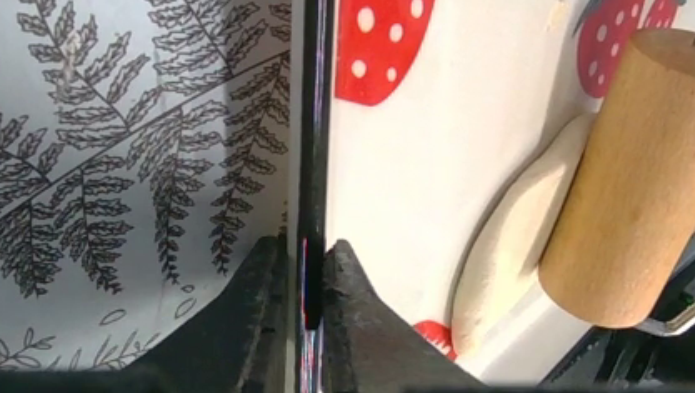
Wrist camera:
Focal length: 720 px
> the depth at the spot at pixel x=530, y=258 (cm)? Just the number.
25.1
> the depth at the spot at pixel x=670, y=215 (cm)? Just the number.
22.6
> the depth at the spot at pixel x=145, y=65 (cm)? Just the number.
10.8
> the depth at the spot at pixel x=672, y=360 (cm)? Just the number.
49.7
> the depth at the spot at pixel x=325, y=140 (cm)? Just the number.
13.7
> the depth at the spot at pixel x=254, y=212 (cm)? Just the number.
14.3
